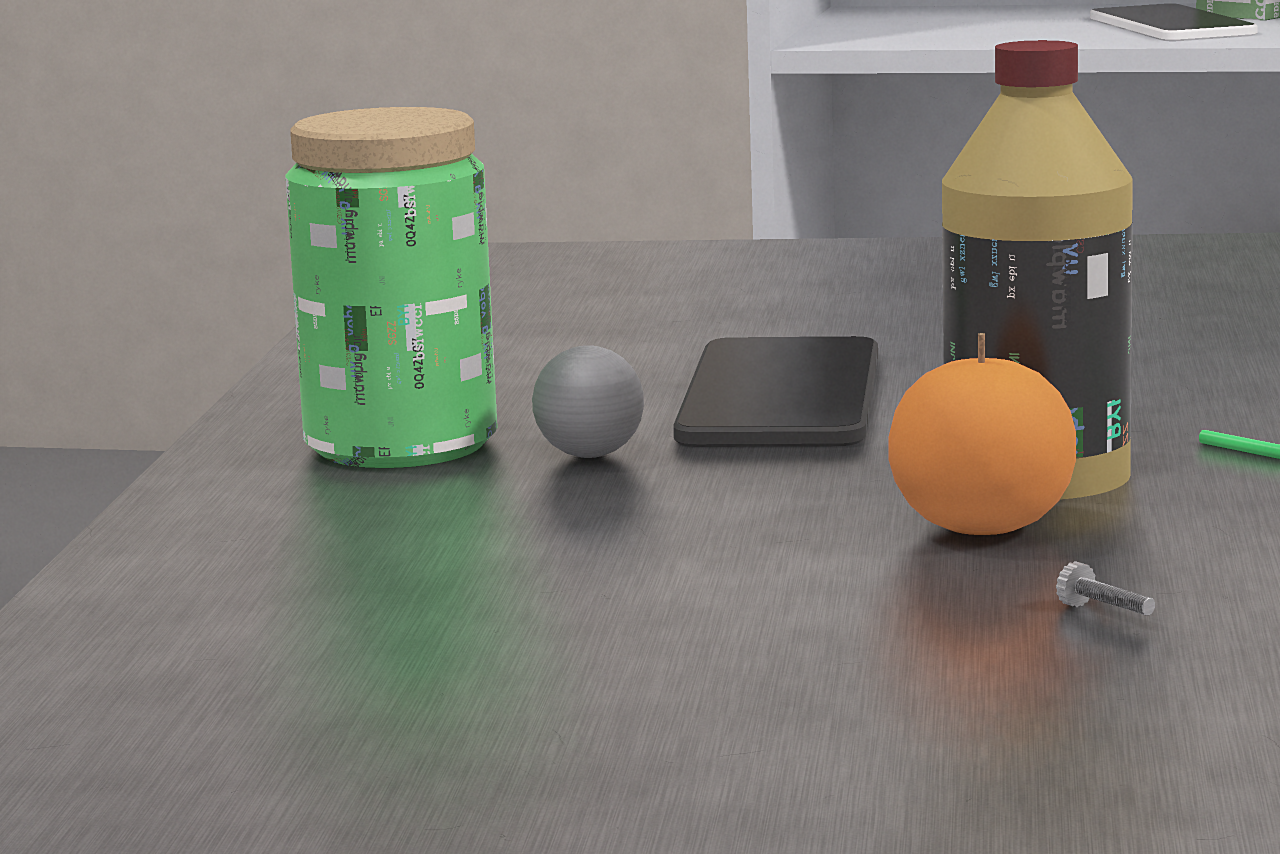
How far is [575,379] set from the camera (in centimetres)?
112.2

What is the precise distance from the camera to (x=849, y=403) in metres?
1.179

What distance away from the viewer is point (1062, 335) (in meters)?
1.049

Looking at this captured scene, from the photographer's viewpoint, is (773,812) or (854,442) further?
(854,442)

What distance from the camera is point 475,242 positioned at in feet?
3.723

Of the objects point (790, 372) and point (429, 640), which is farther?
point (790, 372)

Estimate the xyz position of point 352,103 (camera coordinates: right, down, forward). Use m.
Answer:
(-0.452, -0.508, 4.565)

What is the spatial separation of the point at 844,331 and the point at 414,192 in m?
0.297

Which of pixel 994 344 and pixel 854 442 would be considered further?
pixel 854 442

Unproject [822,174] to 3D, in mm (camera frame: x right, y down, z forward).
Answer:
(151, -209, 2406)

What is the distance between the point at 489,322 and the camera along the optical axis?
115.3cm

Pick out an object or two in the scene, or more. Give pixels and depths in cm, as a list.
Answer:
- bottle [1046,252]: 104.1 cm
- bolt [1086,587]: 93.8 cm

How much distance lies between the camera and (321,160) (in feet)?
3.655

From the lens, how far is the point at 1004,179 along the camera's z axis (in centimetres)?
104.2

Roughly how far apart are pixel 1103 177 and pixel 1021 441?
0.113 meters

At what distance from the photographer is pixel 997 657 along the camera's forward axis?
90.1 cm

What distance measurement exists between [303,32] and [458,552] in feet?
11.864

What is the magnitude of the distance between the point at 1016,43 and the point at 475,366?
0.247 metres
